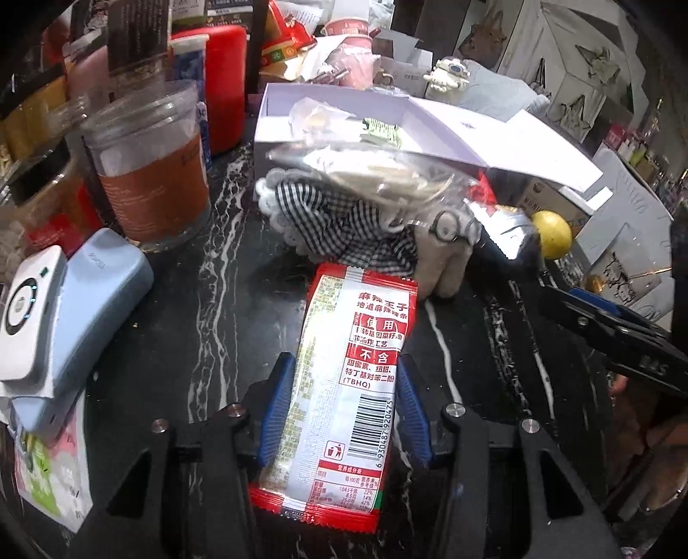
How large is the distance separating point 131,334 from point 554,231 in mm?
383

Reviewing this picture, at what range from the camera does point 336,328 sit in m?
0.13

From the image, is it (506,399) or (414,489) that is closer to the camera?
(414,489)

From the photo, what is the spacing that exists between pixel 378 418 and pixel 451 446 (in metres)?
0.05

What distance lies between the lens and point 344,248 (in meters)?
0.16

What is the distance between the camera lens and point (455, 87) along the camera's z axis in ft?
1.57

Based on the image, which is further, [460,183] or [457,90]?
[457,90]

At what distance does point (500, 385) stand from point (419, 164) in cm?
15.9

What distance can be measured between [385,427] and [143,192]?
187 millimetres

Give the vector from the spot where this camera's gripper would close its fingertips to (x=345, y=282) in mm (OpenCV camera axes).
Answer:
(2, -39, 13)

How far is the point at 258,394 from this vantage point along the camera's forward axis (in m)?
0.09

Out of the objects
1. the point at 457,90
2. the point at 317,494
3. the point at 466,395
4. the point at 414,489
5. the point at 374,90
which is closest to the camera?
the point at 317,494

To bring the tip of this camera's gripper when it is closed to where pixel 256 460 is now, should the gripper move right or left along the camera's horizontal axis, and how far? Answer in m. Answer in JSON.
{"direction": "left", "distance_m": 0.024}

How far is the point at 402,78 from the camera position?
48.3cm

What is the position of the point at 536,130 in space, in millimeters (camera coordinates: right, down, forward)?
(358, -296, 317)

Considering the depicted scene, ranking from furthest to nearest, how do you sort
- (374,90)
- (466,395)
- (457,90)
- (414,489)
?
(457,90) > (374,90) > (466,395) > (414,489)

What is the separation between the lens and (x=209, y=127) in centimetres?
21.1

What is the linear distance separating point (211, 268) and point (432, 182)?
0.16 m

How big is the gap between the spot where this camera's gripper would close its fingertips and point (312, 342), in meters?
0.02

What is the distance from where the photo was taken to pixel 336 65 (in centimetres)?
30.3

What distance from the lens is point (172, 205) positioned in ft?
0.47

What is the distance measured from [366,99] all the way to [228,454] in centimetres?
43.5

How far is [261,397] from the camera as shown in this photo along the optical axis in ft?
0.28

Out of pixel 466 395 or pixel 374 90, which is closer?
pixel 466 395

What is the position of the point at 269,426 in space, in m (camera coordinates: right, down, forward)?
(-0.023, 0.043, 0.074)

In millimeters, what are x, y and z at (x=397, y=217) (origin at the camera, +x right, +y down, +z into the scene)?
(30, -39, 136)

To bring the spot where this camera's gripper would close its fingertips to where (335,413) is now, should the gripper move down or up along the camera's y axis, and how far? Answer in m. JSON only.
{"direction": "down", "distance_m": 0.019}
